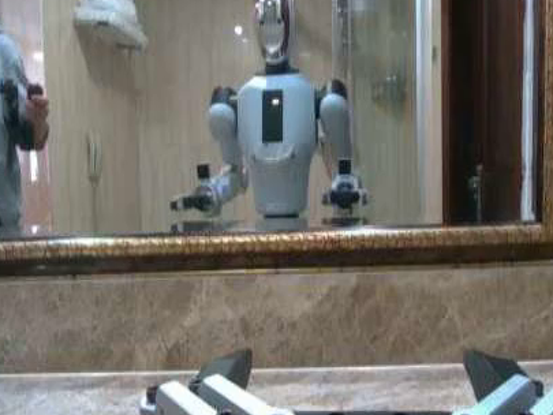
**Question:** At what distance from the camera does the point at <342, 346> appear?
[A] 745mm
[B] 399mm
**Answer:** [A] 745mm

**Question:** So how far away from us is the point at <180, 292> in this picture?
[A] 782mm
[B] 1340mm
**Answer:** [A] 782mm

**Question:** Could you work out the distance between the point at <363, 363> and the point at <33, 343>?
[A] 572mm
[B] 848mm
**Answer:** [A] 572mm

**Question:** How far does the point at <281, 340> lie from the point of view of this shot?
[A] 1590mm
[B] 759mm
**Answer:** [B] 759mm

